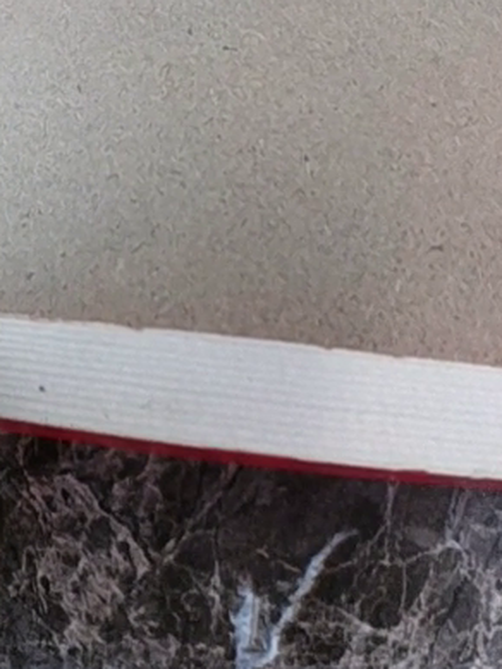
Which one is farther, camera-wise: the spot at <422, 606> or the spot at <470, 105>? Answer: The spot at <470, 105>
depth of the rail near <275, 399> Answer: ~93 mm
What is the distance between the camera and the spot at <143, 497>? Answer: ~92 mm
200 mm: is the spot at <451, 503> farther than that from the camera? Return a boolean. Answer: False
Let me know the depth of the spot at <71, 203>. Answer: ~106 mm
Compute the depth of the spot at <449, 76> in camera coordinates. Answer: ~111 mm
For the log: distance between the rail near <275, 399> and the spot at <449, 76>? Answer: ~77 mm
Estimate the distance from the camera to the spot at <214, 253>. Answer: ~103 mm
